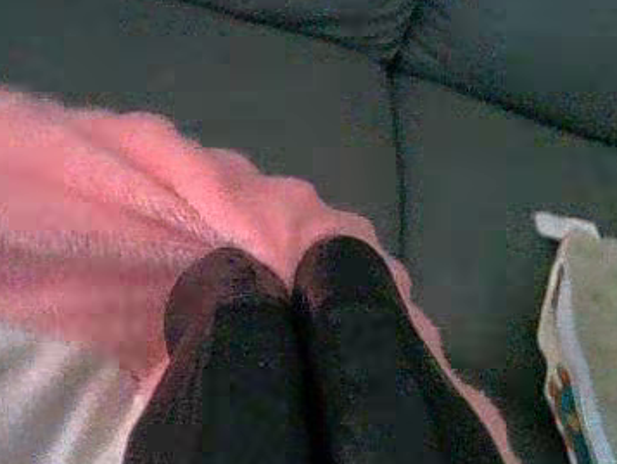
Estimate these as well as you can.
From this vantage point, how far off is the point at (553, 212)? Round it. 45cm.
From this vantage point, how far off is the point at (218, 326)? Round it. 7cm.
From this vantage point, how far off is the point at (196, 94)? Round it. 40cm.
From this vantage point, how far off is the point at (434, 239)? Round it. 40cm.
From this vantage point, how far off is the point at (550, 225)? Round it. 43cm.
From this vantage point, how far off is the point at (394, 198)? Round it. 41cm.
